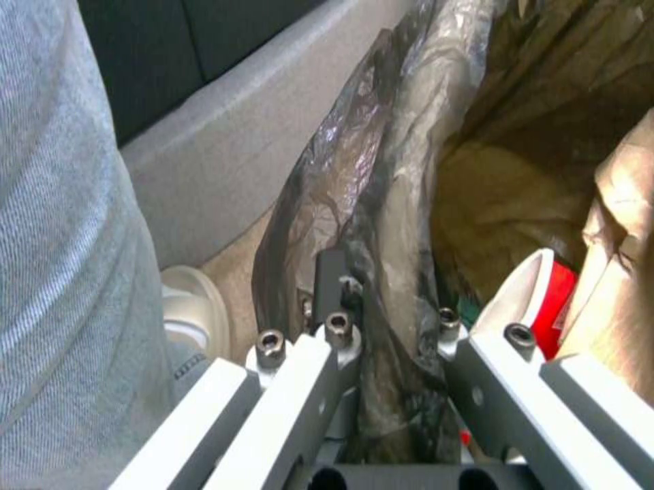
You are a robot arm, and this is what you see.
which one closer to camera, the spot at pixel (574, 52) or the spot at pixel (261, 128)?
the spot at pixel (574, 52)

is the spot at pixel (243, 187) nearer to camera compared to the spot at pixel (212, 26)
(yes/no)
no

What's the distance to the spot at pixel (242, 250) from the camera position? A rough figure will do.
535 mm, roughly.

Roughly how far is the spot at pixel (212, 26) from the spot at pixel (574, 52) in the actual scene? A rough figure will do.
Best guess: 363 mm.

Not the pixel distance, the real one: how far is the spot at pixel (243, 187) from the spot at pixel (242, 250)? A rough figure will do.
Somewhere around 80 mm.

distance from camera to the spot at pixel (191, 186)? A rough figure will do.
That's 433 mm.

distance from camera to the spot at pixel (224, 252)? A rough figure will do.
Roughly 531 mm.

